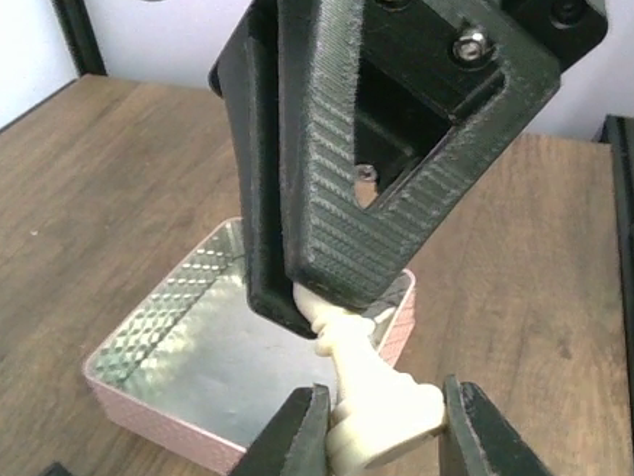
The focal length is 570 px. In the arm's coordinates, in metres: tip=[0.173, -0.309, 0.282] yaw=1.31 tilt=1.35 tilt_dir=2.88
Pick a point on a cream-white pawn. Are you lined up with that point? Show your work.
Cream-white pawn: at (385, 414)
Spot straight below the gripper: (386, 419)
Gap right in the image ≈ 0.000 m
Gap up in the image ≈ -0.009 m
Image right, in the arm's axes = (cos(yaw), sin(yaw)) = (cos(1.31), sin(1.31)) = (0.258, 0.966)
Image up, in the arm's axes = (-sin(yaw), cos(yaw)) = (-0.966, 0.258)
Move = gap right × image right + gap up × image up = 0.000 × (0.258, 0.966) + (-0.009) × (-0.966, 0.258) = (0.009, -0.002) m
Goal = tip + move = (0.173, -0.309) + (0.009, -0.002) = (0.182, -0.311) m
Length of the move = √(0.009² + (-0.002)²) = 0.009 m
Lined up (within 0.02 m)? 0.009 < 0.02, so yes
